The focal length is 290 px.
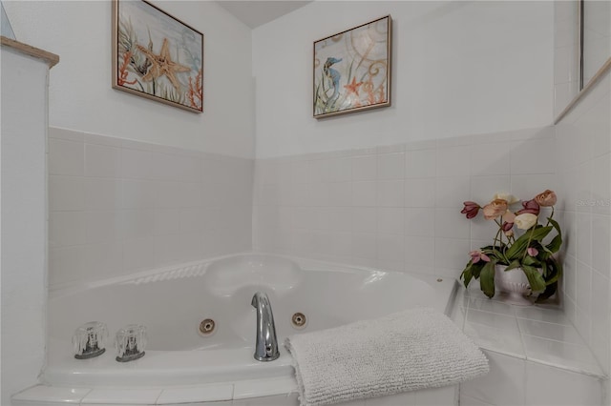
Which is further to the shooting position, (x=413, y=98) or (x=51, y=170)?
(x=413, y=98)

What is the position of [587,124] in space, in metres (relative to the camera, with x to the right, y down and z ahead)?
(0.79, -0.22, 0.80)

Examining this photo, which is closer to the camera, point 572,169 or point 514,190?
point 572,169

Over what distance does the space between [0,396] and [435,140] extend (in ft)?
5.40

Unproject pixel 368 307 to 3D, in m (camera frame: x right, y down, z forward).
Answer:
(0.31, 0.51, 1.40)

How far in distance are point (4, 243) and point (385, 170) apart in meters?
1.42

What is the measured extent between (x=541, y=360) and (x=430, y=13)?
1501mm

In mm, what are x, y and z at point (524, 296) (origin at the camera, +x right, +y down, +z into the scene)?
(833, 357, 1090)

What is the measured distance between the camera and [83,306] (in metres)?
1.09

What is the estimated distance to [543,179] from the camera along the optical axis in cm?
118

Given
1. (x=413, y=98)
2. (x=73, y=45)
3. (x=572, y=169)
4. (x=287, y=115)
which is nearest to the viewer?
(x=572, y=169)

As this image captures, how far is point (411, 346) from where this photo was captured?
710mm

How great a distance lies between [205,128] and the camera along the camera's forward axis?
1698 mm

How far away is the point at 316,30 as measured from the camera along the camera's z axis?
5.76 feet

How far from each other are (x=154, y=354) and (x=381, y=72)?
60.4 inches

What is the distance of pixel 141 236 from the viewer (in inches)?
54.9

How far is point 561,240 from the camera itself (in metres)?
1.03

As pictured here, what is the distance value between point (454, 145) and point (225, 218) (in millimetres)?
1336

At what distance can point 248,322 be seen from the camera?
62.1 inches

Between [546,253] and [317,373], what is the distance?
3.12ft

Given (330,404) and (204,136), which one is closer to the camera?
(330,404)

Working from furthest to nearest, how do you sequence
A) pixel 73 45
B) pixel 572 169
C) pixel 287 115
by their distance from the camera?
pixel 287 115 > pixel 73 45 > pixel 572 169

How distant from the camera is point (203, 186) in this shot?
1.67 m
